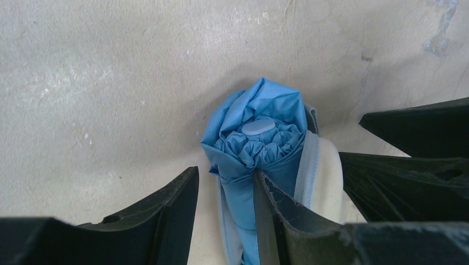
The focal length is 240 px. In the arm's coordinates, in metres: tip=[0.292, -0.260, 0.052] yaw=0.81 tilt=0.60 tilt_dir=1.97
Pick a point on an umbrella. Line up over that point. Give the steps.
Umbrella: at (253, 139)
Spot straight below the gripper: (225, 172)
Error right in the image ≈ 0.017 m
Error up in the image ≈ 0.020 m
Image right, in the arm's axes = (cos(yaw), sin(yaw)) = (cos(0.81), sin(0.81)) = (0.689, 0.724)
Image up, in the arm's axes = (-sin(yaw), cos(yaw)) = (-0.724, 0.689)
Move = error right × image right + error up × image up = 0.017 × (0.689, 0.724) + 0.020 × (-0.724, 0.689) = (-0.003, 0.026) m
New position = tip + move = (0.292, -0.260) + (-0.003, 0.026) = (0.289, -0.234) m
Distance to move = √((-0.003)² + 0.026²) = 0.026 m
Lined up before moving (within 0.02 m)? 0.026 ≥ 0.02, so no
